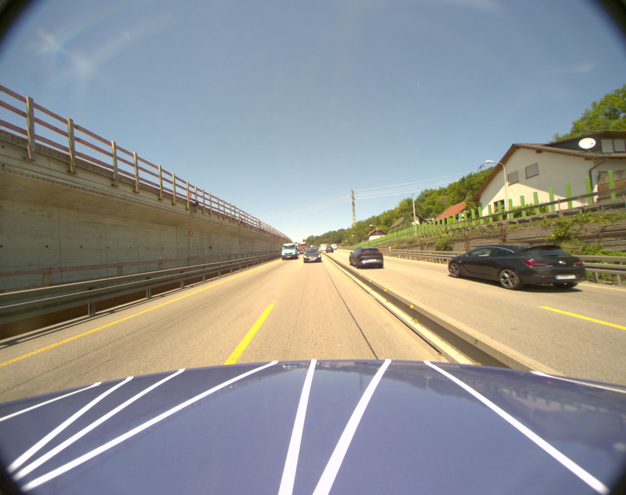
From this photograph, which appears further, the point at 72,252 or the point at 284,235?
the point at 284,235

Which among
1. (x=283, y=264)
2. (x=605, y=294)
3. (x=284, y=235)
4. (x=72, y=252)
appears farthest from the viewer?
(x=284, y=235)

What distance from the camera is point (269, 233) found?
4033cm

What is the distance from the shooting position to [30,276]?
20.1ft

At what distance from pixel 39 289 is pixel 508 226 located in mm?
20751

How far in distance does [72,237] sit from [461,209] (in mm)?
57691

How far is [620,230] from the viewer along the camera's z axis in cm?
766

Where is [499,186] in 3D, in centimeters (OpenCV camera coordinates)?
(2295, -784, 2728)

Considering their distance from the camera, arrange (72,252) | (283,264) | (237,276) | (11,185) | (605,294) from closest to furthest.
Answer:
(605,294)
(11,185)
(72,252)
(237,276)
(283,264)

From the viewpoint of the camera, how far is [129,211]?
33.9 feet

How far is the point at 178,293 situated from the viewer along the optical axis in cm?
932

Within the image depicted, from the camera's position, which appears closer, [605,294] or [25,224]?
[605,294]

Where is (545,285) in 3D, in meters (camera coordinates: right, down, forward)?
(6.09, 0.94, 5.78)

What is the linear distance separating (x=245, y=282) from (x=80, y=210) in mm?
7045

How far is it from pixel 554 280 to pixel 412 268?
30.7 feet

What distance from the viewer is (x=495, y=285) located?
7.55 m

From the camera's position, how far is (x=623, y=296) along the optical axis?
484 centimetres

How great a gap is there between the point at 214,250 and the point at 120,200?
11172 millimetres

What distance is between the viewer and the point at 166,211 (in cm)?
1236

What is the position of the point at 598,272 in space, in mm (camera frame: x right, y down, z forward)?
(6344, 506, 4904)

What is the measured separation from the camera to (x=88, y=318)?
5.74m

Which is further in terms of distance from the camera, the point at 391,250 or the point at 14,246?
the point at 391,250

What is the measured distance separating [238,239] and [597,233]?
2742cm
